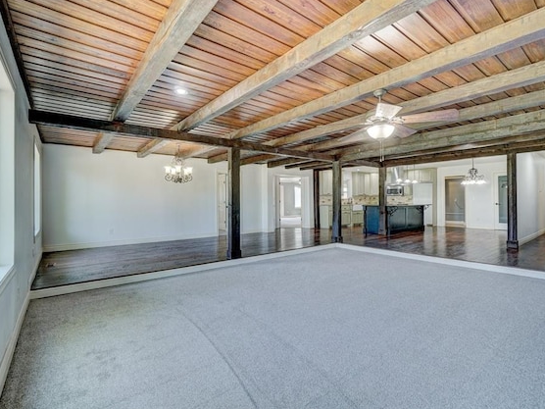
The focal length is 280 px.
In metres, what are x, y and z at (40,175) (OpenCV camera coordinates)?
(-4.78, -0.61, 5.73)

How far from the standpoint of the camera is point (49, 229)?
19.8 ft

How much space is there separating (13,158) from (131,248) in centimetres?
434

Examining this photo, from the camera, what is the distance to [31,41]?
2356 millimetres

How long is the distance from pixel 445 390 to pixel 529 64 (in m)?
3.22

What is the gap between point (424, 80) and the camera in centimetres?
322

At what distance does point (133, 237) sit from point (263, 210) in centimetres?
397

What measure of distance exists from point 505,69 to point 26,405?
4.87 meters

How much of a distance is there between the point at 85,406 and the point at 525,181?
372 inches

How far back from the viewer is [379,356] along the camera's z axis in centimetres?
210

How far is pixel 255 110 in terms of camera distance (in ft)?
13.8

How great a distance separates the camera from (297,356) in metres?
2.10

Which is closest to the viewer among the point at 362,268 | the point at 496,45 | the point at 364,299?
the point at 496,45

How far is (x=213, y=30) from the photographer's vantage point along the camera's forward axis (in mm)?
2250

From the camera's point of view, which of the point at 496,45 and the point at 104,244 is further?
the point at 104,244

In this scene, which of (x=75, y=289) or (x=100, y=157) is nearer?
(x=75, y=289)

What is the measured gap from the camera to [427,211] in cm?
1143

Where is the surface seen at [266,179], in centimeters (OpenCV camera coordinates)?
(-21, -82, 926)

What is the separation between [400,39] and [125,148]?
6.44m

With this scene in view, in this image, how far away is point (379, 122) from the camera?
3111 millimetres

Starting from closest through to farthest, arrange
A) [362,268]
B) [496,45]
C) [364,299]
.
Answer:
1. [496,45]
2. [364,299]
3. [362,268]

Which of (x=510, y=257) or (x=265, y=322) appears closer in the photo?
(x=265, y=322)

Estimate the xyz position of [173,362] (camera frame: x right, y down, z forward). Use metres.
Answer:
(-0.73, 1.16, 2.04)
